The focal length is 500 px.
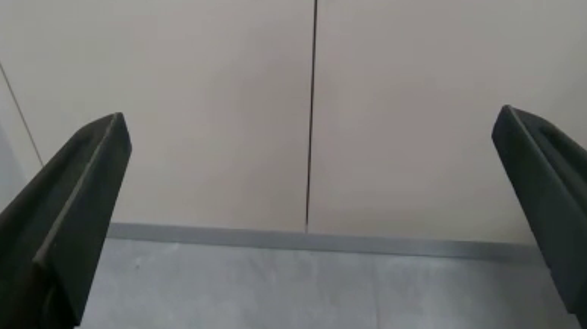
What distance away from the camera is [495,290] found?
87.8cm

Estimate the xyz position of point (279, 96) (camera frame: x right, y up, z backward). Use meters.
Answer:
(-0.019, 0.087, -0.632)

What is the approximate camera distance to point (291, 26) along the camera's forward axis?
0.56 metres

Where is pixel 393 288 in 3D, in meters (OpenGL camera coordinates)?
(0.173, -0.217, -0.879)

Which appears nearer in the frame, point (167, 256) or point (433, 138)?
point (433, 138)

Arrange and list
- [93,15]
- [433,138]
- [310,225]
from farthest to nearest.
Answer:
[310,225] → [433,138] → [93,15]

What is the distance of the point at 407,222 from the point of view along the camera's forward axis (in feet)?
2.61

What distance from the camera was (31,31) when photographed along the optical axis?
576 millimetres

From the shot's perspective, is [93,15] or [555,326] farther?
[555,326]

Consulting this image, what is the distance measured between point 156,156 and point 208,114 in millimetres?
117

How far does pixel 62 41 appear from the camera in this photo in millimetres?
585

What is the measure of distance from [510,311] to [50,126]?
2.572 feet

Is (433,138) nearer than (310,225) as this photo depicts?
Yes

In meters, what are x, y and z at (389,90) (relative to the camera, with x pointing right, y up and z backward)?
(0.117, 0.093, -0.618)

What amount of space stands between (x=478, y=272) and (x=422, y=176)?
293mm

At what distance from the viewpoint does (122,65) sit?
606 mm

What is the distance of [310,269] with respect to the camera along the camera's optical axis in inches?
35.74

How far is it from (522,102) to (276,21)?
0.32 metres

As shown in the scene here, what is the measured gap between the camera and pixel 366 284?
34.88 inches

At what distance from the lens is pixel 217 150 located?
2.303 ft

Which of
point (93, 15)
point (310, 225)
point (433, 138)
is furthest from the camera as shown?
point (310, 225)

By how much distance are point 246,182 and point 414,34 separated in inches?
12.93

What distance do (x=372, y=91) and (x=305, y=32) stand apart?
117 millimetres
